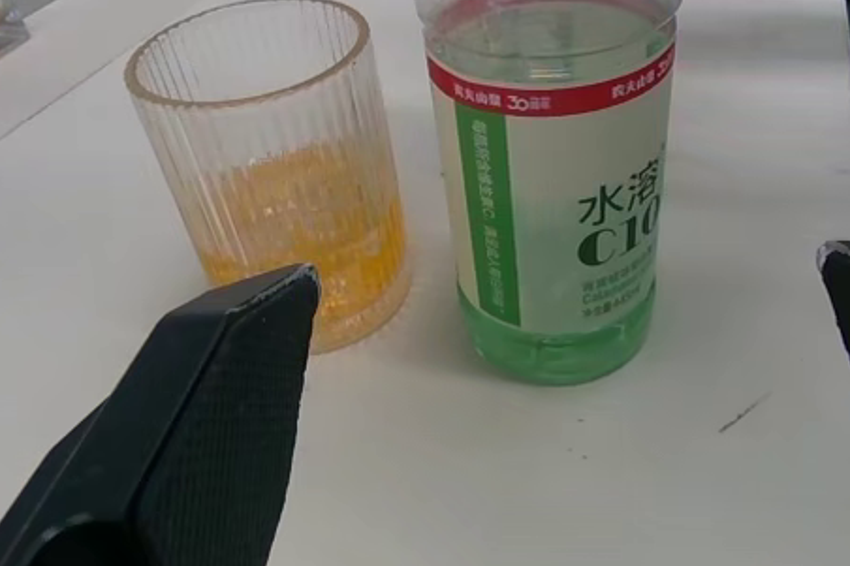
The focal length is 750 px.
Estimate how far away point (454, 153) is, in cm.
19.0
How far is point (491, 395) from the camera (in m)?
0.222
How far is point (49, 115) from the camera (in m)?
0.383
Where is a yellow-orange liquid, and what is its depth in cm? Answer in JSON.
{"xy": [320, 230], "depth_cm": 22.2}
